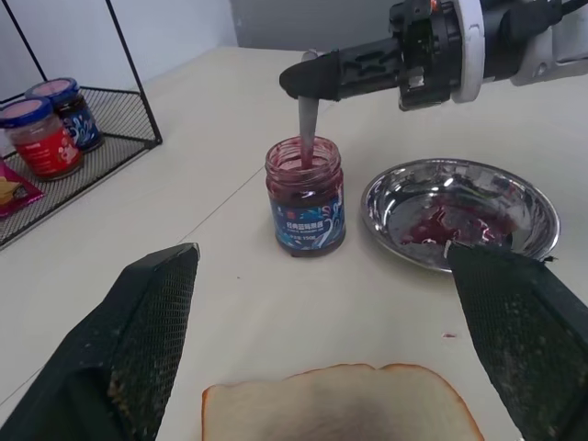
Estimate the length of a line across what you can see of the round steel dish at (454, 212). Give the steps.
True size ≈ 13.4 cm
Edges: (366, 224), (548, 200)
Size in pixels = √((548 - 366)² + (224 - 200)²) = 184 px
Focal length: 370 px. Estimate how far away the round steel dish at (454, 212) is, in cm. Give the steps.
Distance from the camera = focal length × true size / size in pixels = 370 × 13.4 / 184 = 26.9 cm
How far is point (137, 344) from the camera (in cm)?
6.3
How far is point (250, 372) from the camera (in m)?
0.21
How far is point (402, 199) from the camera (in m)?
0.31
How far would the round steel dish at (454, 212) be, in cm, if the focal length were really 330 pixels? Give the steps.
Distance from the camera = focal length × true size / size in pixels = 330 × 13.4 / 184 = 24.0 cm
